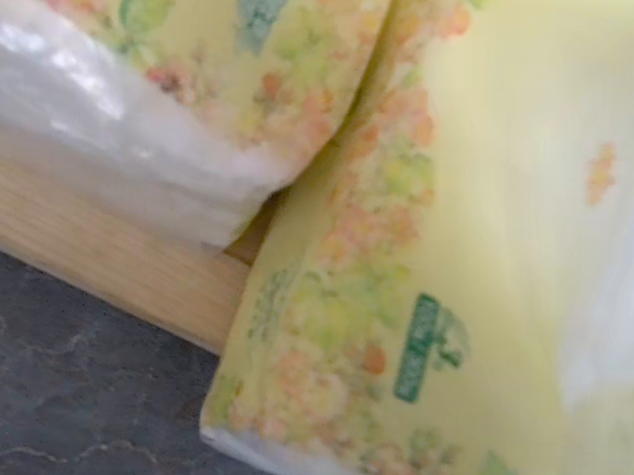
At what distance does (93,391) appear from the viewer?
0.394 ft

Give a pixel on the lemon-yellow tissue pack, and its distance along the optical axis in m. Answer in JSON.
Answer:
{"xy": [511, 229], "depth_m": 0.099}

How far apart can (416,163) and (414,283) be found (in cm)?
1.9

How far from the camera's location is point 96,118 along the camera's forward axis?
0.08 meters

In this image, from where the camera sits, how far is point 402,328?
0.08 metres

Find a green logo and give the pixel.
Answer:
(429,349)

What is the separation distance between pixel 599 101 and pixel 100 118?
8.6 centimetres

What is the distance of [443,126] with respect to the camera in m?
0.10

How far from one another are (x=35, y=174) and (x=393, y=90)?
6.7 centimetres

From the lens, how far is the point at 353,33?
9.7 centimetres

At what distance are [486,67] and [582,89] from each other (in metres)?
0.02

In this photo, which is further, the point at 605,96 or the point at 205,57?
the point at 605,96

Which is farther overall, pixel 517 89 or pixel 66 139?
pixel 517 89

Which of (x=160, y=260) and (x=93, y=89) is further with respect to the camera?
(x=160, y=260)

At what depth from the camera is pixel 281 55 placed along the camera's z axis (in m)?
0.09

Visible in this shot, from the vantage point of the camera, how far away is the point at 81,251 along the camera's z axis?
0.10 metres

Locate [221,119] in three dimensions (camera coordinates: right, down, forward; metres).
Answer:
(-0.015, -0.017, 0.082)

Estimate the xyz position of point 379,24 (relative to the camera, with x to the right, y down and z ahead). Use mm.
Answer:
(9, -33, 100)

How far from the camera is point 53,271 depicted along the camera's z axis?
10.4cm
